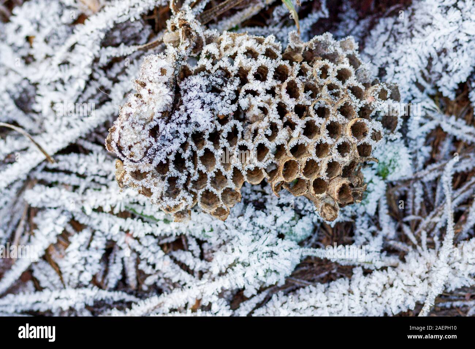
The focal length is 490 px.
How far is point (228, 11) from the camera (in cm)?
14.0
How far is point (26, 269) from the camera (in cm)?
14.9
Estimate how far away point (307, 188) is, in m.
0.120
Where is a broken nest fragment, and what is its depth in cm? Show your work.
Pixel: (251, 124)
Edges: (106, 141), (381, 107)
Span in pixels = sqrt((381 - 106)^2 + (141 - 107)^2) = 277 px
Real span: about 6.6 cm
Depth = focal length * real span / span in pixels = 490 * 6.6 / 277 = 11.7 cm
